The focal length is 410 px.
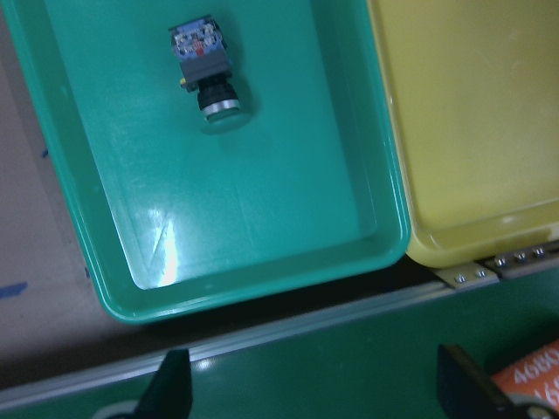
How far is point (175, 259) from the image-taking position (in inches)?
13.30

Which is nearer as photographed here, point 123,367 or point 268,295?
point 123,367

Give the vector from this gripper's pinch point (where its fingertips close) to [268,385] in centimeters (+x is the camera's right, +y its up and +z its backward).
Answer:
(-2.1, -6.8, -12.9)

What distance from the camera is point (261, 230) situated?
335 mm

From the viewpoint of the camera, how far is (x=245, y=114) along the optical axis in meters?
0.317

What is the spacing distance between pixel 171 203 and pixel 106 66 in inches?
4.53

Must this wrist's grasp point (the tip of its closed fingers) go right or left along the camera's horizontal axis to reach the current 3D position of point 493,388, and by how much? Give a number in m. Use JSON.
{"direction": "right", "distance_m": 0.047}

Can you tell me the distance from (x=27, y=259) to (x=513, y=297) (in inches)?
14.88

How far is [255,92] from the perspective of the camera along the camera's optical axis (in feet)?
1.034

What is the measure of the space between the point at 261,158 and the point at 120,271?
148mm

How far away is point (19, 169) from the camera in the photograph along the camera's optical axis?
0.323 meters

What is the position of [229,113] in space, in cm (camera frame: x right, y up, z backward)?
(-3.8, 7.0, -29.5)

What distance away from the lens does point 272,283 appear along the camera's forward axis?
31.8 centimetres

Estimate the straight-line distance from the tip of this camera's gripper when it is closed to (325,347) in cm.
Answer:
13.4

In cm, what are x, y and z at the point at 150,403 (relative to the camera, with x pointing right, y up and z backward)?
(-3.6, -5.3, -11.0)

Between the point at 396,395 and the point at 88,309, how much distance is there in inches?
10.17

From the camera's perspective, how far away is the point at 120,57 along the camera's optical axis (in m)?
0.308

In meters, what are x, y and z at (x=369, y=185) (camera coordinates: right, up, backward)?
(0.070, 0.019, -0.325)

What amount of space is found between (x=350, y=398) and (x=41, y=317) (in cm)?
26.4

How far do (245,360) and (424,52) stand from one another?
0.269m

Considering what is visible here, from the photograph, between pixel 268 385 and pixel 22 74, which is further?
pixel 22 74

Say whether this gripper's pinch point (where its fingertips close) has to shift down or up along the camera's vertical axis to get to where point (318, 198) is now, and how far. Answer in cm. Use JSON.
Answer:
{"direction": "up", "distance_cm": 6.7}

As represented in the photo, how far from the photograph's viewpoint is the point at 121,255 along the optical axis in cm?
33.3

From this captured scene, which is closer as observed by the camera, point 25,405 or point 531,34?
point 25,405

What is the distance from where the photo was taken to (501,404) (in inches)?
4.26
